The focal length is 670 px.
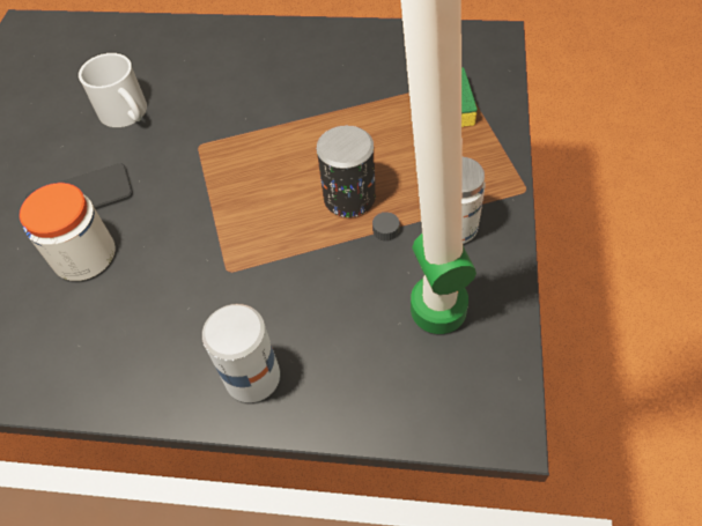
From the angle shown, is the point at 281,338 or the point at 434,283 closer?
the point at 434,283

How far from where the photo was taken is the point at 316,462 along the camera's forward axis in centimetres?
149.8

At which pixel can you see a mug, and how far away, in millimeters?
[115,97], 1011 millimeters

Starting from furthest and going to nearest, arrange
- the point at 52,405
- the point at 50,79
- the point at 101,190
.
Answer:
the point at 50,79 > the point at 101,190 > the point at 52,405

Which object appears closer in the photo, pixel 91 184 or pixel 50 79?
pixel 91 184

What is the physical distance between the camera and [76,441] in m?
1.558

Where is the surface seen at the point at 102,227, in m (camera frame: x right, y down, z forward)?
(-0.325, -0.047, 0.875)

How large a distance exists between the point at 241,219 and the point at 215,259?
0.241 feet

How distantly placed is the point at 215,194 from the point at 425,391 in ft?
1.379

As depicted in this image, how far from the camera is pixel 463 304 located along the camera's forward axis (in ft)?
2.632

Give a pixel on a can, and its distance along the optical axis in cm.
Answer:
(347,170), 84.6 cm

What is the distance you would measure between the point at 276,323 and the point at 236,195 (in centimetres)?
22.3

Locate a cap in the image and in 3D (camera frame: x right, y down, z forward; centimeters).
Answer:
[385,226], at (4.7, -5.0, 89.7)

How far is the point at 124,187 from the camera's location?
974mm

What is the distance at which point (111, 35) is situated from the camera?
1191mm

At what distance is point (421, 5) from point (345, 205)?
470 millimetres

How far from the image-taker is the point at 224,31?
118.0 cm

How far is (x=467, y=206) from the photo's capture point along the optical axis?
82.3 centimetres

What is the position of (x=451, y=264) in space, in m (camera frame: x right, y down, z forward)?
(0.107, 0.001, 0.712)

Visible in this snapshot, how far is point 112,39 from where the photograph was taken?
118.4 cm

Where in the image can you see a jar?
[67, 231]
